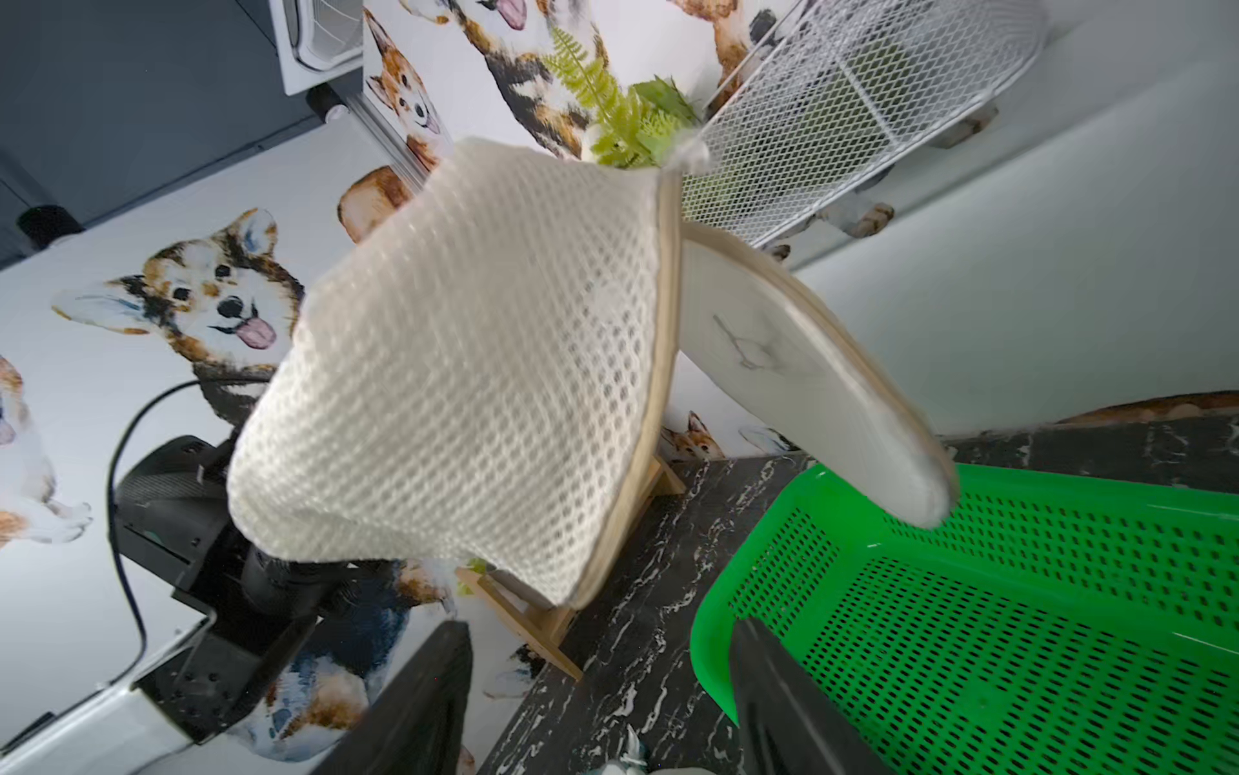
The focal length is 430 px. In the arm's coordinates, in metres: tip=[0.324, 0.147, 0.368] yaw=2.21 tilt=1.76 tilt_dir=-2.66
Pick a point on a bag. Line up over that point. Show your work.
Bag: pixel (469, 376)
Spot straight below the gripper: below the image
Error right in the image ≈ 0.004 m
Error up in the image ≈ 0.029 m
Image right, in the arm's axes = (cos(yaw), sin(yaw)) = (cos(2.21), sin(2.21)) = (-0.597, 0.803)
Image up, in the arm's axes = (-sin(yaw), cos(yaw)) = (-0.803, -0.597)
Move = error right · image right + error up · image up = 0.004 · (-0.597, 0.803) + 0.029 · (-0.803, -0.597) = (-0.026, -0.014) m
Target = tip + move = (0.324, 0.147) + (-0.026, -0.014) = (0.298, 0.133) m
Distance to move = √((-0.026)² + (-0.014)²) = 0.030 m
Lined up before the move (within 0.02 m)? 0.030 ≥ 0.02, so no
